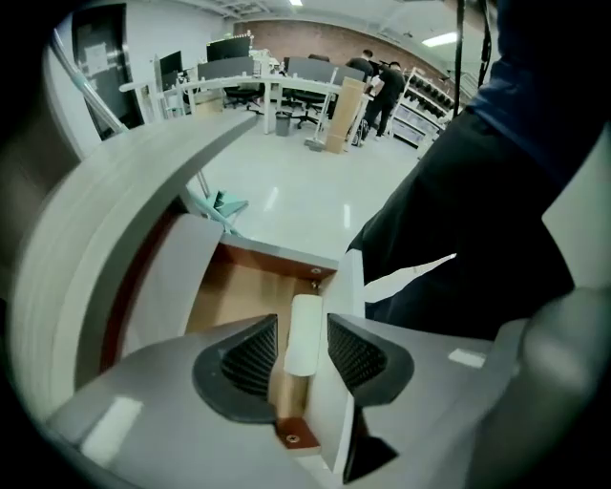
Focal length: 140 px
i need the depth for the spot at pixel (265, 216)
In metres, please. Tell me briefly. Looks like 0.93 m.
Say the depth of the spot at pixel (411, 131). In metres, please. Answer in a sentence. It's 2.34 m away.
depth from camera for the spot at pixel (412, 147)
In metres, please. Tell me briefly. Maybe 2.62 m.
